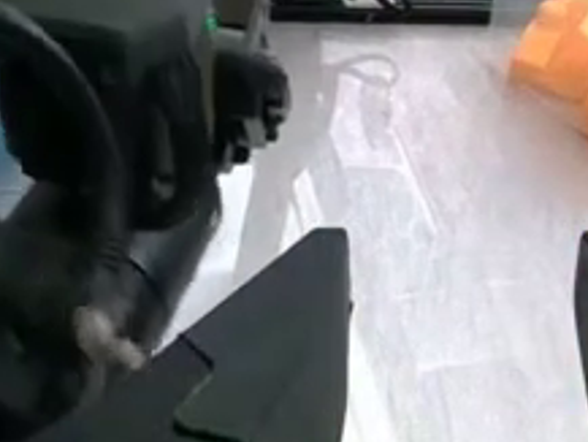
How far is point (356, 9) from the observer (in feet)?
2.695

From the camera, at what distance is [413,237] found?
0.599m

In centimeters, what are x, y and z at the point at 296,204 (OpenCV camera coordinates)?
(0.3, -1.3, 61.5)

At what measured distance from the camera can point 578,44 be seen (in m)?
0.684

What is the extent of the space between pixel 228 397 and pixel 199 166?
0.191 m

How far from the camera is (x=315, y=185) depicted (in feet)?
2.075

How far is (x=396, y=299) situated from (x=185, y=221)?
30.9cm

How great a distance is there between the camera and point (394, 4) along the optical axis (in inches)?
32.63

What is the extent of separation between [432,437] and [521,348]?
0.090 m

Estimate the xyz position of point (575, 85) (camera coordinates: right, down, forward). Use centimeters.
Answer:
(23.5, -11.2, 70.6)

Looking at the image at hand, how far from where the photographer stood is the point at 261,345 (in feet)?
0.242

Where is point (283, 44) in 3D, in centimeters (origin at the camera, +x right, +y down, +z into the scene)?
(-0.8, -15.9, 78.5)

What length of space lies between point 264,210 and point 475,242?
0.478 ft

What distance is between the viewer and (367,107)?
718 mm

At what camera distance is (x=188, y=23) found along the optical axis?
219 millimetres

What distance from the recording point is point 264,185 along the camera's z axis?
62.7 cm
